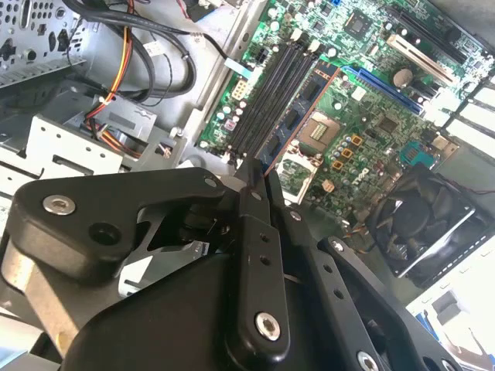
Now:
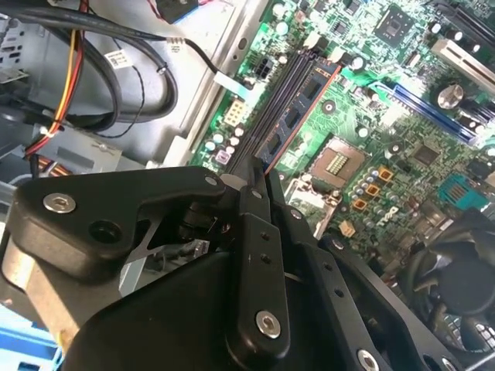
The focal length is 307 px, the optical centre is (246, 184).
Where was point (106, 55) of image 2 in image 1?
[144, 45]
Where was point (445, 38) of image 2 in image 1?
[396, 33]
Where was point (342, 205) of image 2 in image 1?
[323, 166]
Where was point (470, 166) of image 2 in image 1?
[423, 134]
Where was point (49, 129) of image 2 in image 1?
[105, 98]
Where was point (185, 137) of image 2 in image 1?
[201, 109]
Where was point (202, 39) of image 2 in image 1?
[215, 34]
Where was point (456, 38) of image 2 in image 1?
[402, 33]
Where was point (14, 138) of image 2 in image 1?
[76, 106]
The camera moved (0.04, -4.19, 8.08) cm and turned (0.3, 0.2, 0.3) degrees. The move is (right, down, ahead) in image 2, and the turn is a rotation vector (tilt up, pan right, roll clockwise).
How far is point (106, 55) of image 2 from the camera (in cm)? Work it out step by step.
Same point in image 1: (144, 45)
Lens distortion: small
Without the rotation = (144, 45) rotated by (-0.3, -0.2, -0.3) degrees = (142, 47)
Shift in x = 142 - 106 = 36 px
Pixels from centre = 142 - 246 = -104 px
Depth = (focal length * move right - pixels from centre * move ahead) / shift = (307 * 0.04 - (-104) * 8.08) / 36 = (12.28 - (-840.32)) / 36 = 852.6 / 36 = 23.7 cm
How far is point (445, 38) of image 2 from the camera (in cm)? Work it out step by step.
Same point in image 1: (396, 33)
Lens distortion: small
Without the rotation = (396, 33) rotated by (-0.3, -0.2, -0.3) degrees = (394, 34)
Shift in x = 394 - 445 = -51 px
Pixels from centre = 394 - 246 = 148 px
Depth = (focal length * move right - pixels from centre * move ahead) / shift = (307 * 0.04 - 148 * 8.08) / (-51) = (12.28 - 1195.84) / (-51) = -1183.56 / (-51) = 23.2 cm
